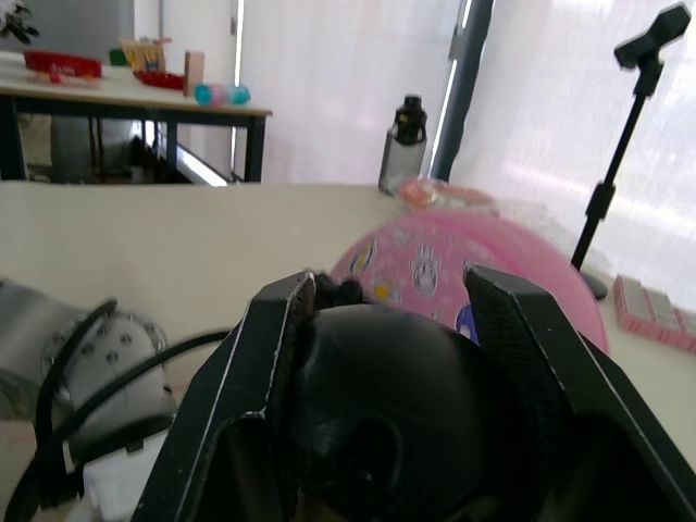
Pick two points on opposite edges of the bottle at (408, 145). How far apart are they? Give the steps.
True size ~ 8.4 cm
Endpoints: (386, 141), (425, 148)
Apparent size = sqrt((425 - 386)**2 + (148 - 141)**2) = 40 px
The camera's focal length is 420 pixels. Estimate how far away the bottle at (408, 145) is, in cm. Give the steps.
Distance = focal length * true size / apparent size = 420 * 8.4 / 40 = 88.2 cm
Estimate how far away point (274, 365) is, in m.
0.062
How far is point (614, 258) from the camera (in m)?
0.802
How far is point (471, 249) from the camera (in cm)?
21.3
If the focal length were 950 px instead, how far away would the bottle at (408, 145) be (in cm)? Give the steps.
Distance = focal length * true size / apparent size = 950 * 8.4 / 40 = 199.5 cm
